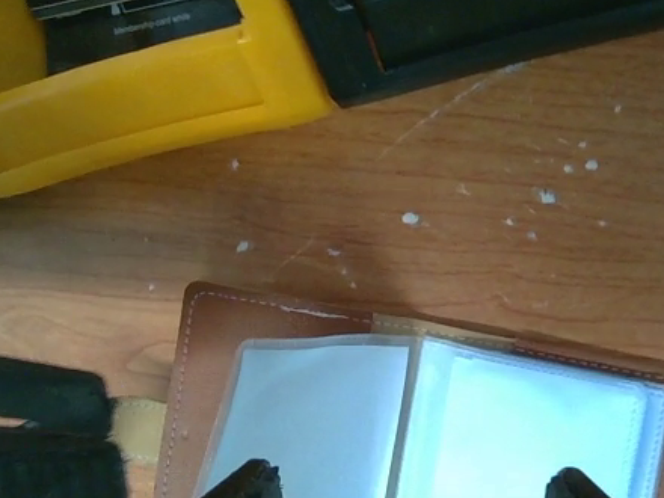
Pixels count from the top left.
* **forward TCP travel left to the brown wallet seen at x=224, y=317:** 10.1 centimetres
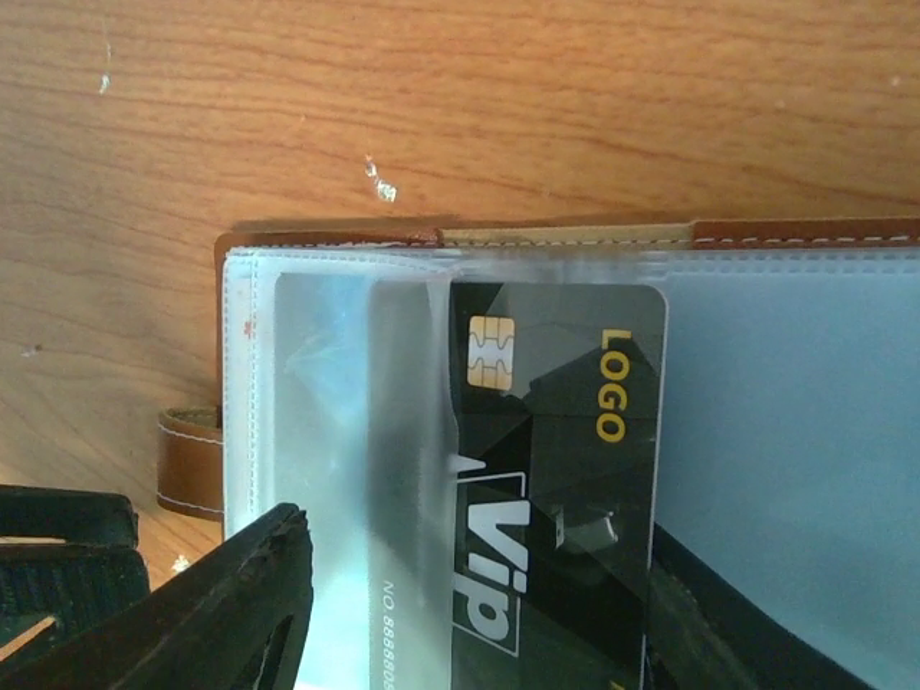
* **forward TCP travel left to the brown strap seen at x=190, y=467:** 2.8 centimetres
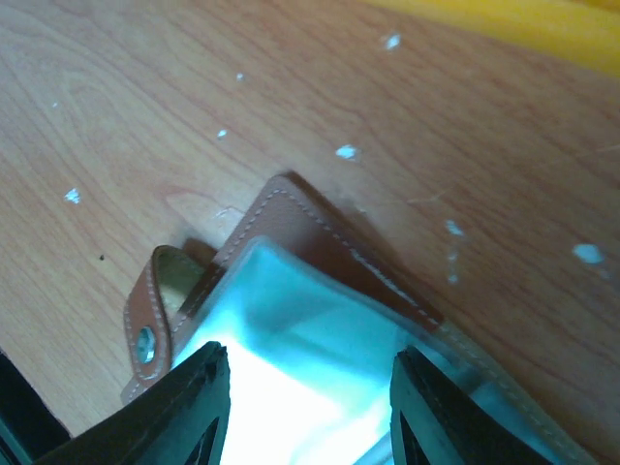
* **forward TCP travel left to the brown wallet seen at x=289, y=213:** 2.4 centimetres
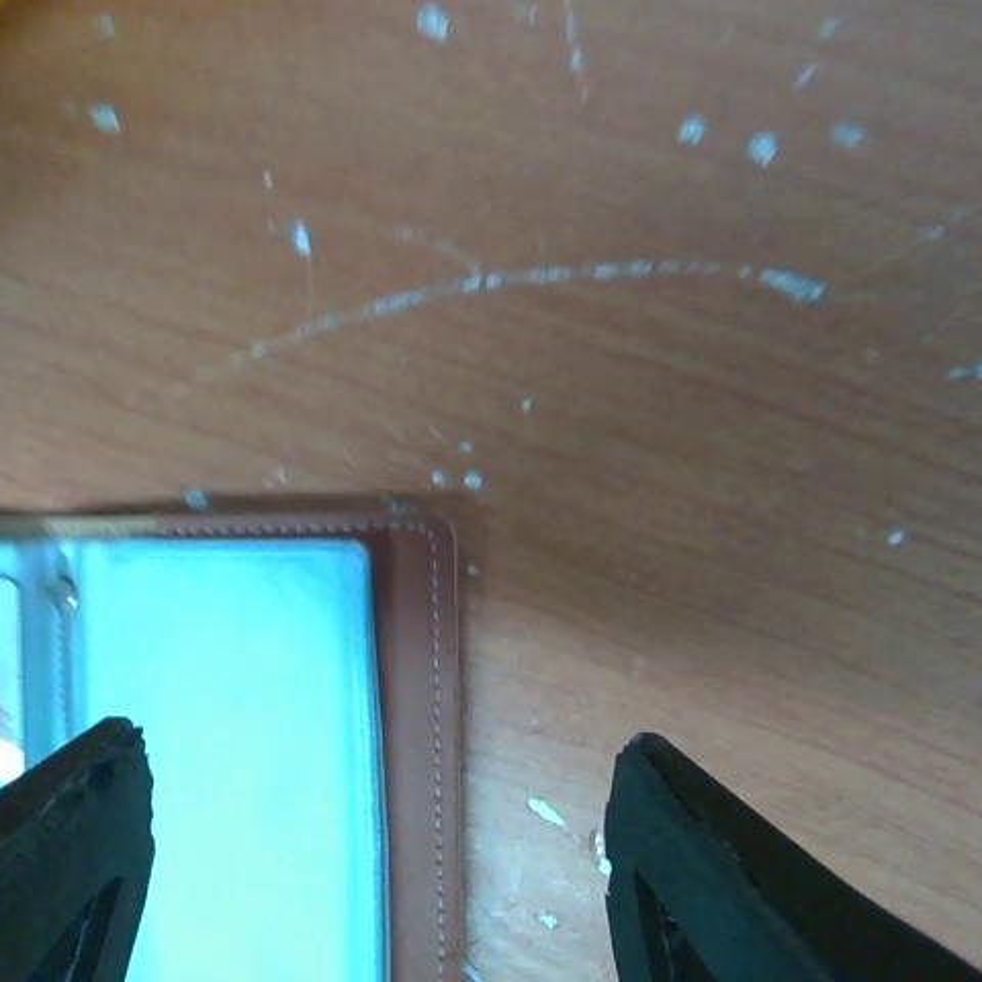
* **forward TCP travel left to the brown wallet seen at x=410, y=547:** 6.1 centimetres
